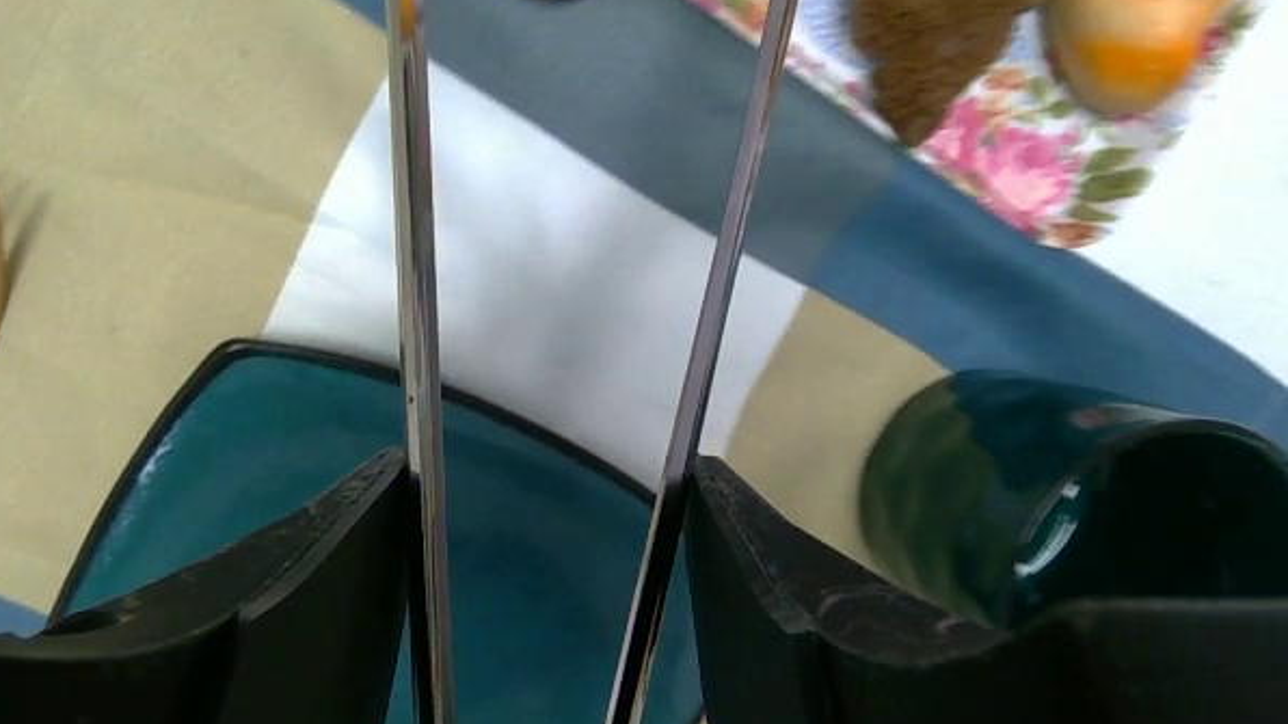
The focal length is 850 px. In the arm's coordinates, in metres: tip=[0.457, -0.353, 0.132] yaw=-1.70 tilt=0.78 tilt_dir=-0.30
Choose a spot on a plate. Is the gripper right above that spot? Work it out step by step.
Plate: pixel (511, 588)
Going straight down, the gripper lands at: (504, 391)
Offset right in the picture ≈ 0.002 m
Offset up in the picture ≈ -0.059 m
Picture right, in the arm's axes = (cos(yaw), sin(yaw)) = (cos(-1.70), sin(-1.70)) = (-0.129, -0.992)
Picture up, in the arm's axes = (-sin(yaw), cos(yaw)) = (0.992, -0.129)
Move = offset right × picture right + offset up × picture up = 0.002 × (-0.129, -0.992) + (-0.059) × (0.992, -0.129) = (-0.059, 0.006) m
Goal = tip + move = (0.457, -0.353) + (-0.059, 0.006) = (0.398, -0.347) m
Distance to move = √((-0.059)² + 0.006²) = 0.059 m
Lined up (within 0.02 m)? 0.059 ≥ 0.02, so no
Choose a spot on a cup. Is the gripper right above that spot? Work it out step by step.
Cup: pixel (1010, 478)
Going straight down, the gripper lands at: (504, 391)
Offset right in the picture ≈ 0.122 m
Offset up in the picture ≈ -0.016 m
Picture right, in the arm's axes = (cos(yaw), sin(yaw)) = (cos(-1.70), sin(-1.70)) = (-0.129, -0.992)
Picture up, in the arm's axes = (-sin(yaw), cos(yaw)) = (0.992, -0.129)
Move = offset right × picture right + offset up × picture up = 0.122 × (-0.129, -0.992) + (-0.016) × (0.992, -0.129) = (-0.032, -0.119) m
Goal = tip + move = (0.457, -0.353) + (-0.032, -0.119) = (0.425, -0.472) m
Distance to move = √((-0.032)² + (-0.119)²) = 0.123 m
Lined up (within 0.02 m)? 0.123 ≥ 0.02, so no
